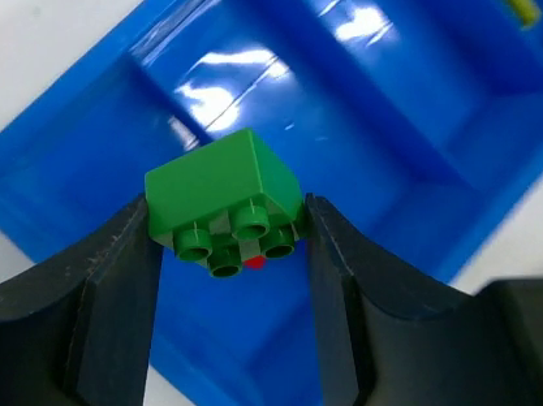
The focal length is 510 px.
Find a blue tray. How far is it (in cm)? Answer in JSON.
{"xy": [354, 59], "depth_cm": 27.0}
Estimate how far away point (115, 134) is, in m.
0.29
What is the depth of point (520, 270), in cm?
35.6
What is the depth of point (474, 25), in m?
0.31
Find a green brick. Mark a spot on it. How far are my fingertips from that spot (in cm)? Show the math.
Where the fingertips would meet: pixel (234, 204), depth ≈ 14.9 cm
Green brick: pixel (224, 202), depth ≈ 12.0 cm
Forward = object depth - fingertip depth = 12.0 - 14.9 = -2.9 cm
Right of the fingertips ≈ -0.1 cm
Down from the fingertips ≈ -0.4 cm
Distance = sqrt(forward^2 + right^2 + down^2) = sqrt((-2.9)^2 + (-0.1)^2 + (-0.4)^2) = 2.9 cm
